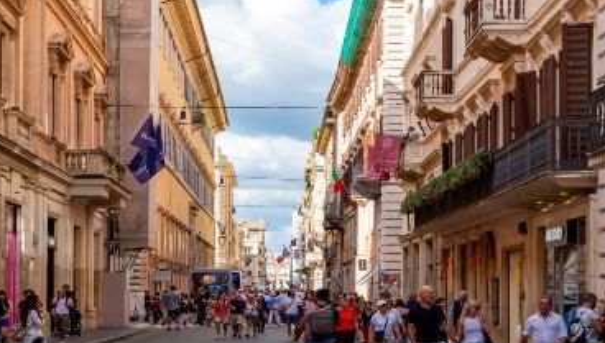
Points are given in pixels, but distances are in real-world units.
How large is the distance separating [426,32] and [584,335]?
2826 cm

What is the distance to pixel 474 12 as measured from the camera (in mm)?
35041

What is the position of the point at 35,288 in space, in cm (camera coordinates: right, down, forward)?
(-747, 326, 4395)

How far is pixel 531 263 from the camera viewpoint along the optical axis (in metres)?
33.1

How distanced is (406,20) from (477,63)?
22404mm

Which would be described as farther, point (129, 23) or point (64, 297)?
point (129, 23)

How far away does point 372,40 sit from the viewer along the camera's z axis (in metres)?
75.7

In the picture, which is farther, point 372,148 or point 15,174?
point 372,148

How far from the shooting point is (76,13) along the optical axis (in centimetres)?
5017

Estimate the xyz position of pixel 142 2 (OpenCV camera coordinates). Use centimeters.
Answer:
(-696, -735, 6800)

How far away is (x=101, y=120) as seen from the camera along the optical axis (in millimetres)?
58912

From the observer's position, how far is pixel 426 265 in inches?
2071

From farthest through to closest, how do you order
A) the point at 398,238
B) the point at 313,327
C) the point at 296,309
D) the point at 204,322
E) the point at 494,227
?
the point at 204,322, the point at 398,238, the point at 296,309, the point at 494,227, the point at 313,327

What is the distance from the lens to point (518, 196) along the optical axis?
30937 millimetres

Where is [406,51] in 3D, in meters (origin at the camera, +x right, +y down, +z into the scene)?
(4.19, -4.82, 63.13)

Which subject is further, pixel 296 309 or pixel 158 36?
pixel 158 36

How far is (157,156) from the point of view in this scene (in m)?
51.2

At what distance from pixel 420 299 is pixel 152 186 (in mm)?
47137

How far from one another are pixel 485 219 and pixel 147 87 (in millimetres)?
30957

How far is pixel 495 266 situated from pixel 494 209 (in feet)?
12.5

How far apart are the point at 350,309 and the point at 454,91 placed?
1304cm

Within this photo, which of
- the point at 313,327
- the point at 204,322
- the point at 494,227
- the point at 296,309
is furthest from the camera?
the point at 204,322

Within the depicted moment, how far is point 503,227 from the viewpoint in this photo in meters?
36.9
